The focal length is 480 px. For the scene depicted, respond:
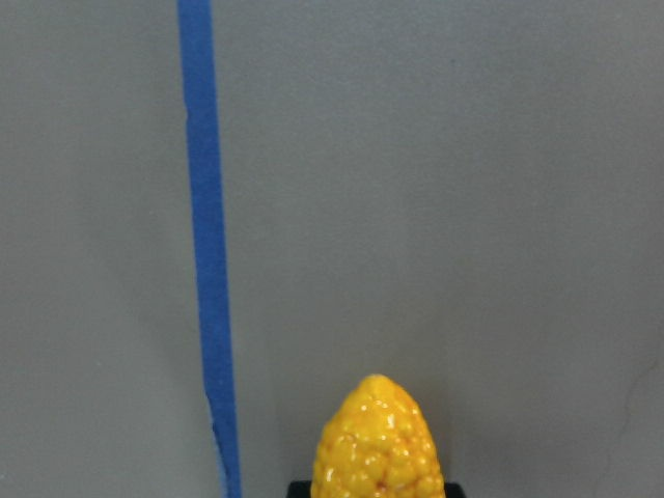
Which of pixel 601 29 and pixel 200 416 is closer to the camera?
pixel 601 29

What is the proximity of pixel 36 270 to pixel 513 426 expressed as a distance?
16.5cm

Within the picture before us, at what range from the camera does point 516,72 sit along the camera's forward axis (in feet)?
0.460

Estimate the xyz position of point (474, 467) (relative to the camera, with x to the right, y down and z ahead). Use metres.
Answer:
(0.047, 0.073, 0.158)

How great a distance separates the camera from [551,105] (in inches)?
5.55

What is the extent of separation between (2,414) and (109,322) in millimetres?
54

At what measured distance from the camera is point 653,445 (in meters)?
0.153

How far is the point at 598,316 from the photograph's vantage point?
0.149 m

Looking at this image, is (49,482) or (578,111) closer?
(578,111)

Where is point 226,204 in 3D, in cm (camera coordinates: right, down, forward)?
(-3.3, -1.3, 15.2)

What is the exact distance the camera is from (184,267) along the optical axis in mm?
156

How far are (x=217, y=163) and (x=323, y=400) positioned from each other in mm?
85

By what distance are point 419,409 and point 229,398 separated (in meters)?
0.063

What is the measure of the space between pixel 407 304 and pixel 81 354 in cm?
11.1

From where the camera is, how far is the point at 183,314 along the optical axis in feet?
0.518

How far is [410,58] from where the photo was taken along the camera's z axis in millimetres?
142

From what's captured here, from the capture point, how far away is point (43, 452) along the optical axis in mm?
169

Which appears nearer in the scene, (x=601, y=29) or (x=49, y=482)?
(x=601, y=29)

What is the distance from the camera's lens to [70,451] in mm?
168

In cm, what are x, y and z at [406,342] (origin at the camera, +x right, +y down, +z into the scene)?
(2.4, 3.1, 15.4)

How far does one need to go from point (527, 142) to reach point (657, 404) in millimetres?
93
